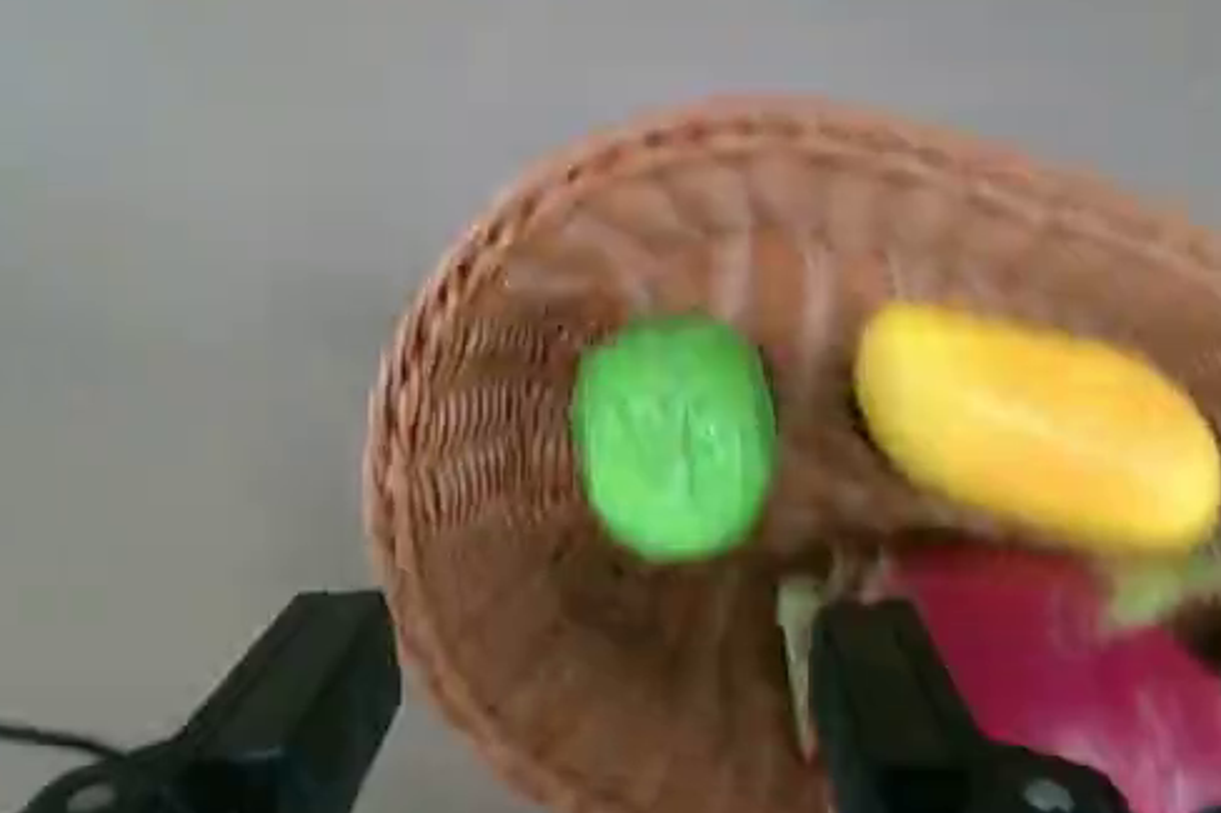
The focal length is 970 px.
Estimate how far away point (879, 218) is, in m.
0.316
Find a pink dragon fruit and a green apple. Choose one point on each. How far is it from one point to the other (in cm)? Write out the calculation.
Pink dragon fruit: at (1044, 666), depth ~ 25.2 cm
Green apple: at (674, 436), depth ~ 28.3 cm
Offset in the image plane ~ 11.2 cm
Depth offset = 28.3 - 25.2 = 3.1 cm
Distance = sqrt(offset in the image plane**2 + depth offset**2) = sqrt(11.2**2 + 3.1**2) = 11.6 cm
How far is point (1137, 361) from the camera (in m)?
0.301
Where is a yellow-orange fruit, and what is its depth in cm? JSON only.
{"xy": [1037, 426], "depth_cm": 28.8}
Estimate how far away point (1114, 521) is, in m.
0.289
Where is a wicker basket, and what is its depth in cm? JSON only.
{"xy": [406, 459], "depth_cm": 29.8}
